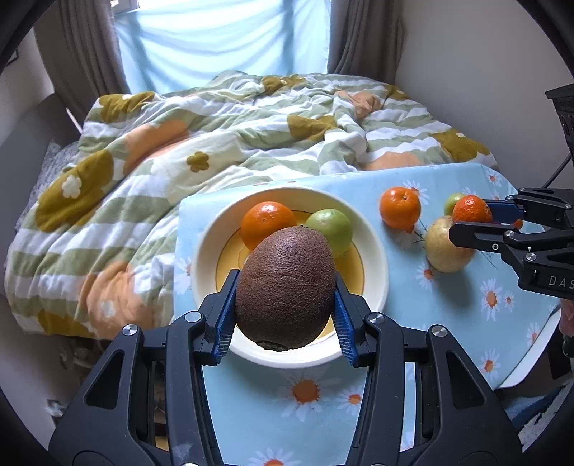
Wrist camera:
> Do you think the glossy round bowl seen at (377, 258) or the fuzzy brown oval kiwi seen at (285, 287) is closer to the camera?
the fuzzy brown oval kiwi
> Do you think the point at (282, 133) or the point at (125, 315) is closer to the camera?
the point at (125, 315)
> Do you think the point at (193, 326) or the point at (202, 40) is closer to the camera?
the point at (193, 326)
> Do you think the point at (347, 122) or the point at (288, 337) is closer to the camera?
the point at (288, 337)
